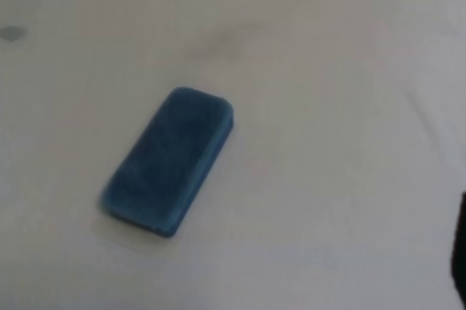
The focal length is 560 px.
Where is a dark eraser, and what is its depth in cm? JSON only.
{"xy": [167, 161], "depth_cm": 40.3}
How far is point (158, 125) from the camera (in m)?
0.421
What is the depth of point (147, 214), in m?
0.380
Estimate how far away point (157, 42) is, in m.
0.486
